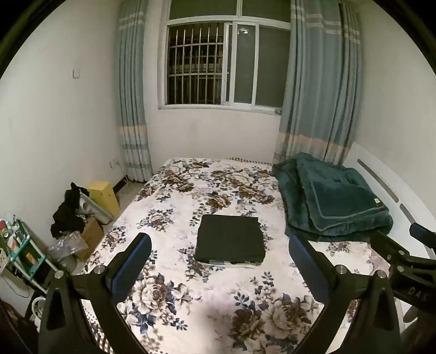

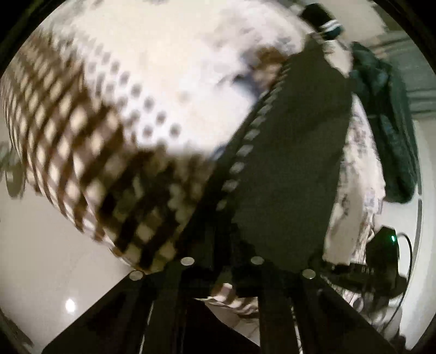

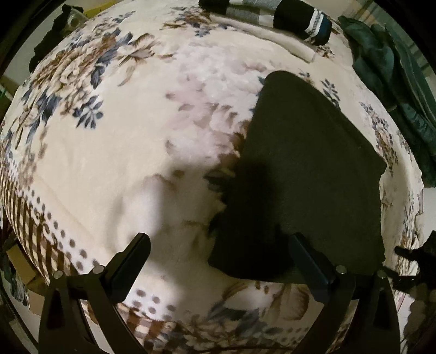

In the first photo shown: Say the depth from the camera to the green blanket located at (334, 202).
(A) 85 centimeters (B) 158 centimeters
(A)
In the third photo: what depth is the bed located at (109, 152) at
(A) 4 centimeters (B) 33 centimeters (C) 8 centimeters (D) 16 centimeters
(D)
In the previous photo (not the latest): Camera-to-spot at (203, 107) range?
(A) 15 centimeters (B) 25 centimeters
(A)
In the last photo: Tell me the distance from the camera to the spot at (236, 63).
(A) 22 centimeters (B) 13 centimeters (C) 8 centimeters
(A)
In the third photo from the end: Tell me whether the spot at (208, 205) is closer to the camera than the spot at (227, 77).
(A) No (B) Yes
(B)
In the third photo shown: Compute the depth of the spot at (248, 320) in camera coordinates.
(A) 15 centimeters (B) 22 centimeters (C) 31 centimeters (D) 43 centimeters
(A)
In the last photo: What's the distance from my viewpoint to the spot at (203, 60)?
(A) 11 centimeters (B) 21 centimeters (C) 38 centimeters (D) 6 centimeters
(B)
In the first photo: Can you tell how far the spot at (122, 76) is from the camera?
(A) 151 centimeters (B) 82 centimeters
(A)
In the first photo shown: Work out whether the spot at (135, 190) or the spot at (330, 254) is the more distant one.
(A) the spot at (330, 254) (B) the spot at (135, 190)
(B)
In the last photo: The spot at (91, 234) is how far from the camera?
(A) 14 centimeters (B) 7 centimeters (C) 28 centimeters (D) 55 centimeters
(A)
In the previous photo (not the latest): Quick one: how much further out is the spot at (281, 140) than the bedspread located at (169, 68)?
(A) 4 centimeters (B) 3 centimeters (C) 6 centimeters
(C)
